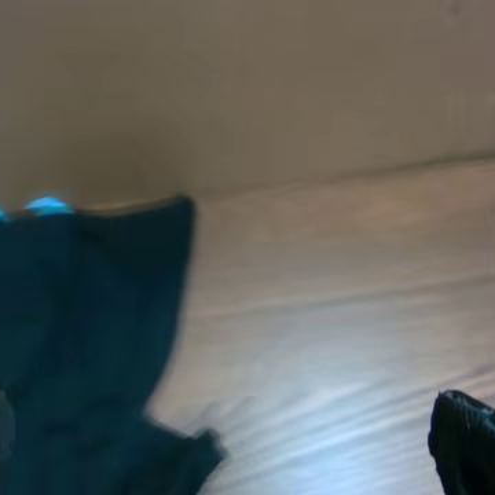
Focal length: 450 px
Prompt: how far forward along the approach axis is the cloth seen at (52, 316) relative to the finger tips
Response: 30.0 centimeters

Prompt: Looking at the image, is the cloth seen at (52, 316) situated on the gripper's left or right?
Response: left

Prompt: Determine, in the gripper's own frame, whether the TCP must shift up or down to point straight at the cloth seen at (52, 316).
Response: down

